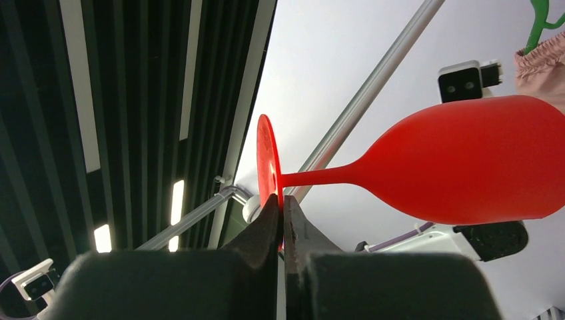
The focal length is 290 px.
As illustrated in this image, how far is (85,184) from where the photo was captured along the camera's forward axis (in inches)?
73.05

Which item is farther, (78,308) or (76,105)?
(76,105)

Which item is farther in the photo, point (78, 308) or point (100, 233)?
point (100, 233)

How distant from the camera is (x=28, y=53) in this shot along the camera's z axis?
4.102 ft

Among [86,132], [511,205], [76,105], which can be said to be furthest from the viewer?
[86,132]

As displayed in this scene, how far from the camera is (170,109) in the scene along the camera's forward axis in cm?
210.9

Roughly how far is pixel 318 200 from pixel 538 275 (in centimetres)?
56.5

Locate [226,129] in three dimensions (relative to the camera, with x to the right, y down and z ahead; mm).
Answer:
(-577, -328, 2821)

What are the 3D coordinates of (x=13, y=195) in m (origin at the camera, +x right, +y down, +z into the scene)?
(-1.437, 0.168, 1.510)

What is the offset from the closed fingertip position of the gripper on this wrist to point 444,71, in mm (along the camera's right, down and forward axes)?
(186, -126, 183)

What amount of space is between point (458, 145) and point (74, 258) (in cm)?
263.0

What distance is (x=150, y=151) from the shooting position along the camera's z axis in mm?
2181

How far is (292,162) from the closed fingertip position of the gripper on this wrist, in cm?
77.3

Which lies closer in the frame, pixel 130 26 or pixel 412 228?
pixel 412 228

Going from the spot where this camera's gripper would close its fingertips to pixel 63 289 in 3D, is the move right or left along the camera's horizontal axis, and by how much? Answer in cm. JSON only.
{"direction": "left", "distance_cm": 2.3}

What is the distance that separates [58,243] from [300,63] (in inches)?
82.56

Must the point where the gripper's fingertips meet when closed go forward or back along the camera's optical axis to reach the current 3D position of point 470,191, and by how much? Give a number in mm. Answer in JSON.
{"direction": "back", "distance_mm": 27}

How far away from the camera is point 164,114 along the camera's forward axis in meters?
2.088

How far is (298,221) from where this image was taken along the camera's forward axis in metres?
0.104

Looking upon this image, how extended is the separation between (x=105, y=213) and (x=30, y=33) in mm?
1306

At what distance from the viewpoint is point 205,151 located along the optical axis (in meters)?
2.742

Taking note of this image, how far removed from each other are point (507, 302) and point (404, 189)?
2.821 feet

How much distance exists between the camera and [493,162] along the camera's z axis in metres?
0.118

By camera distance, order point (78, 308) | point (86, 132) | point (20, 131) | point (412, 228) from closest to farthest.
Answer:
point (78, 308) → point (412, 228) → point (20, 131) → point (86, 132)

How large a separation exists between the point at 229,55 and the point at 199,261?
2466mm

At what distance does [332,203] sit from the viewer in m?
0.893

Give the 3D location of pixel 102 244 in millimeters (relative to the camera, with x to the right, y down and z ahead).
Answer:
(-1453, 643, 2267)
